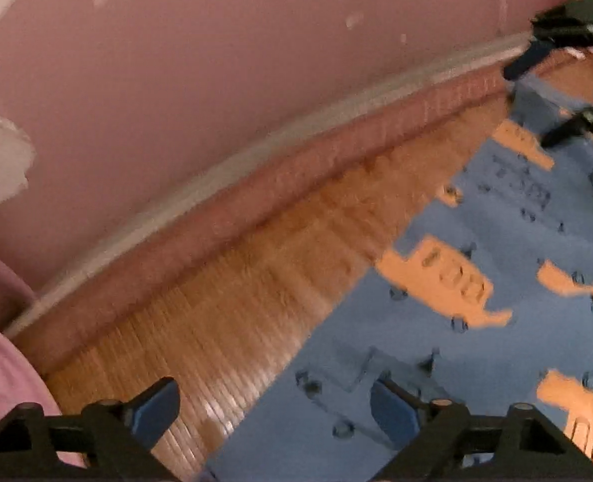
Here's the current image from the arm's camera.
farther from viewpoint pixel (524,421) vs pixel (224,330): Pixel (224,330)
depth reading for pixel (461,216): 10 inches
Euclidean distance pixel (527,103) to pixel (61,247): 21 inches
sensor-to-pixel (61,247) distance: 13 inches
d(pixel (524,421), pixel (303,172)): 11 inches
